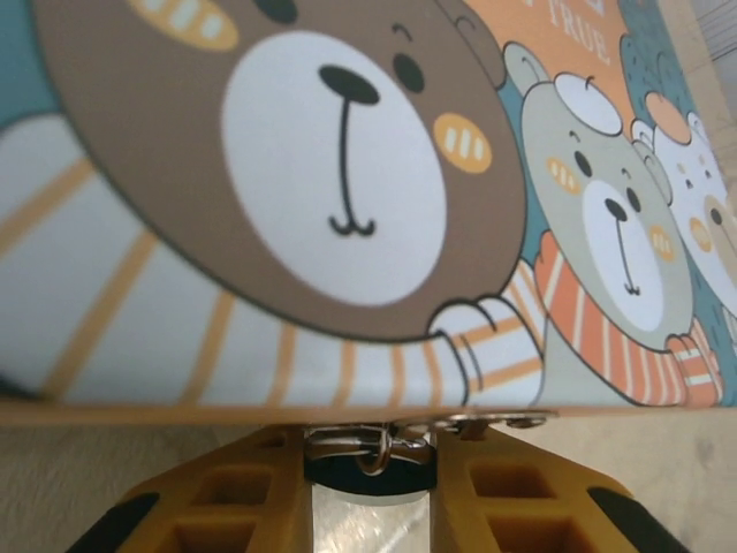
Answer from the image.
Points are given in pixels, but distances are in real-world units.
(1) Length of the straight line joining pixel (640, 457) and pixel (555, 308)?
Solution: ~19.4 cm
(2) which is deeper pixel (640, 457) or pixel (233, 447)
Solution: The more distant is pixel (640, 457).
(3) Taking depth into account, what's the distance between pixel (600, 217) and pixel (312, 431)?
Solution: ~6.1 cm
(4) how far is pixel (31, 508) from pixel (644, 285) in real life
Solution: Around 11.9 cm.
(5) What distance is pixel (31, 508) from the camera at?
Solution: Somewhere near 8.4 cm.
